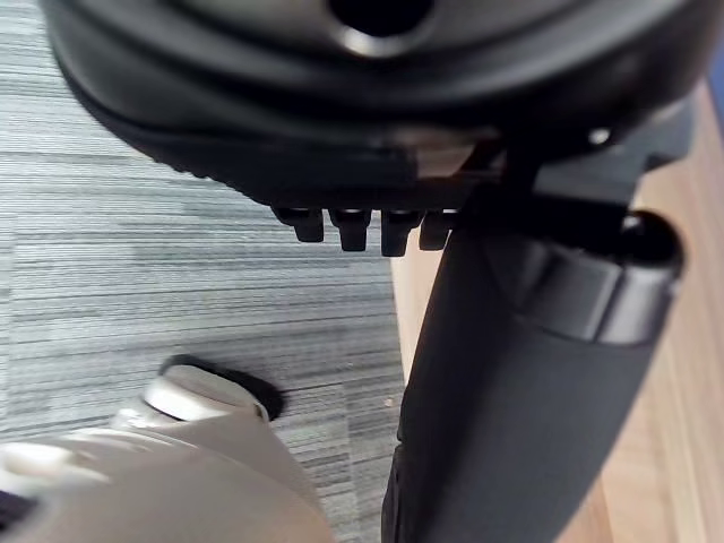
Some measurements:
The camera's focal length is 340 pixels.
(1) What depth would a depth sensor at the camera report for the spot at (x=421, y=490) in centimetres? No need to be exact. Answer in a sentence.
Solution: That's 6 centimeters.
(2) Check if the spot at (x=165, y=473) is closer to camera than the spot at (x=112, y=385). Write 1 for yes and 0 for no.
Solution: 1
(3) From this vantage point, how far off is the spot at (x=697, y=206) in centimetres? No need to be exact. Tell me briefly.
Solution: 24 centimeters from the camera.
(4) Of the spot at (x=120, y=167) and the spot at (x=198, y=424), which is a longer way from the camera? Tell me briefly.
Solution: the spot at (x=120, y=167)
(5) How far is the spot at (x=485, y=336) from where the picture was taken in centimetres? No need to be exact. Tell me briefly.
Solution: 5 centimeters, roughly.
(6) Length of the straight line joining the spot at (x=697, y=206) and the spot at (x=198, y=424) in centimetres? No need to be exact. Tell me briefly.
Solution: 36 centimeters or so.
